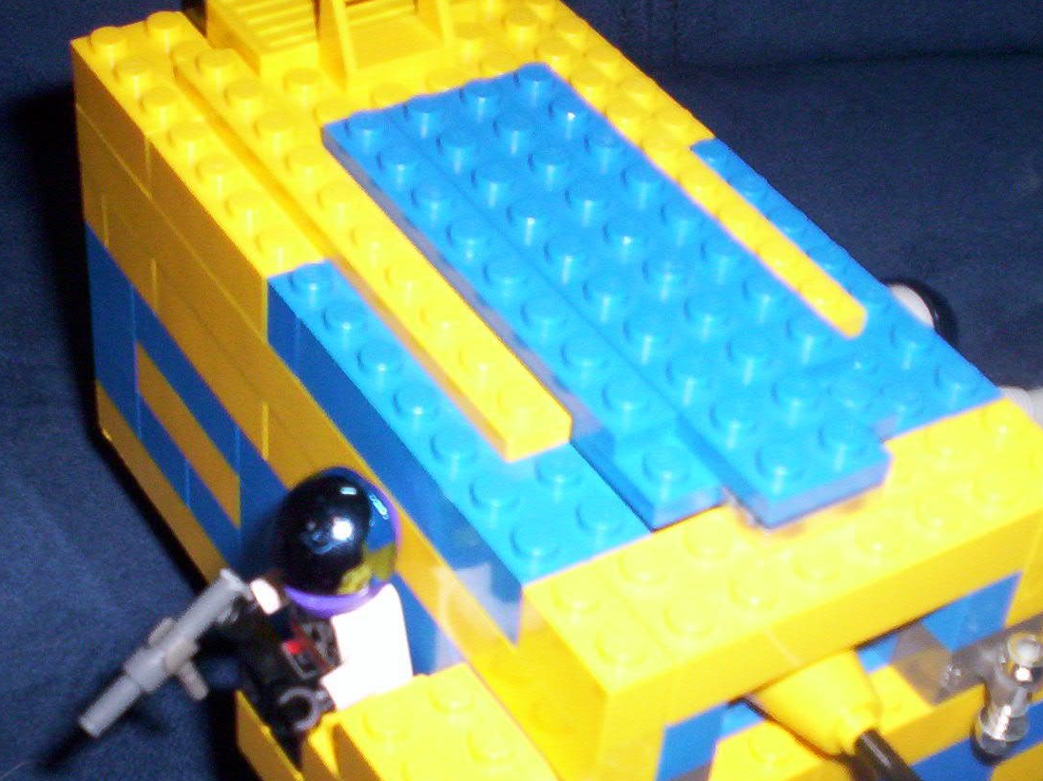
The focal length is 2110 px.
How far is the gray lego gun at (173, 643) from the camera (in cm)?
24.0
